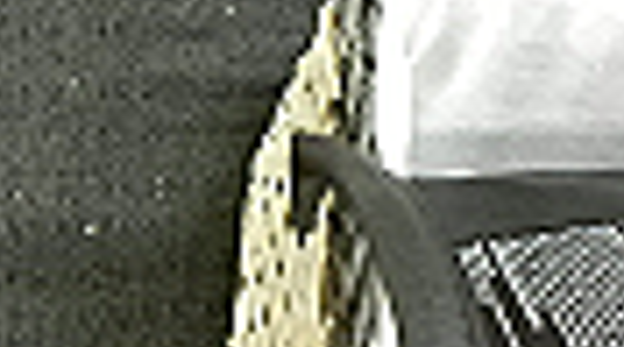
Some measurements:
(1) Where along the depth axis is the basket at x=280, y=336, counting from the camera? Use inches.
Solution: Estimated at 8.2 in.
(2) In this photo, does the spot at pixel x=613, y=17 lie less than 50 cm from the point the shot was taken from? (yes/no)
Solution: Yes.
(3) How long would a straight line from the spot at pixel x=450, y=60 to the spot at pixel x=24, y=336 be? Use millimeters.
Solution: Looks like 222 mm.
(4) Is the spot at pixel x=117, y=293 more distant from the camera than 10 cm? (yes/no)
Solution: Yes.
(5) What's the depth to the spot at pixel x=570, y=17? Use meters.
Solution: Its depth is about 0.222 m.
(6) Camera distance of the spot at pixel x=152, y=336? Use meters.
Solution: 0.298 m from the camera.
